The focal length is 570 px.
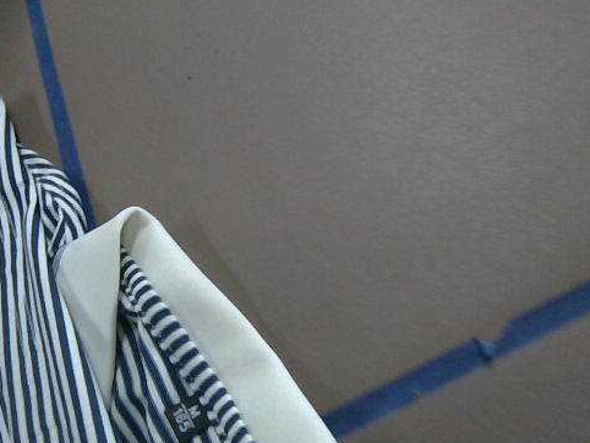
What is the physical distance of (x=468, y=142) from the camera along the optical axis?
0.732 ft

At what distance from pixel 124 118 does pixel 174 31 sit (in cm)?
5.7

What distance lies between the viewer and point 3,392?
233 mm

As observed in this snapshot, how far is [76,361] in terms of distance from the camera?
0.703ft

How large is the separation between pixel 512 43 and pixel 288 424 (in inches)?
6.94

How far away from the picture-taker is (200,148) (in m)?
0.268

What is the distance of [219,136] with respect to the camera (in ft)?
0.877

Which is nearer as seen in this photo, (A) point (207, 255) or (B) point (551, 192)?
(B) point (551, 192)

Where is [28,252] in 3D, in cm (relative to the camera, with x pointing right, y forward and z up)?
(-11.8, 25.1, -1.4)

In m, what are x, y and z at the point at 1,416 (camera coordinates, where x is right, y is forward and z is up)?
(-0.120, 0.230, -0.080)

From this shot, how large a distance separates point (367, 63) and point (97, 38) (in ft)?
0.546

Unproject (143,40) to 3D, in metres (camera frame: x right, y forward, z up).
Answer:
(-0.083, 0.315, 0.099)

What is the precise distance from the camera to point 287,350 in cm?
21.0

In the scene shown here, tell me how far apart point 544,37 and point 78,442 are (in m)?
0.239

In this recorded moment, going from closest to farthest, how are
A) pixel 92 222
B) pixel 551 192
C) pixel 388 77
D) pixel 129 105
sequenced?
pixel 551 192 < pixel 388 77 < pixel 92 222 < pixel 129 105

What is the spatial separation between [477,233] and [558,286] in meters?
0.033

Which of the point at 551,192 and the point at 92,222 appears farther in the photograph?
the point at 92,222

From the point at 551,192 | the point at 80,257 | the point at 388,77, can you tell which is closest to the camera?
the point at 551,192

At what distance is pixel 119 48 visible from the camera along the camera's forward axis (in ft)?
1.046

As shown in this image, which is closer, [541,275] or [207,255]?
[541,275]

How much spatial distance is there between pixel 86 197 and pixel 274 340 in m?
0.128

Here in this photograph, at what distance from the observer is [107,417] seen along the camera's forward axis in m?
0.202

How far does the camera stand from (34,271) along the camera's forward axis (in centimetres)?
24.2
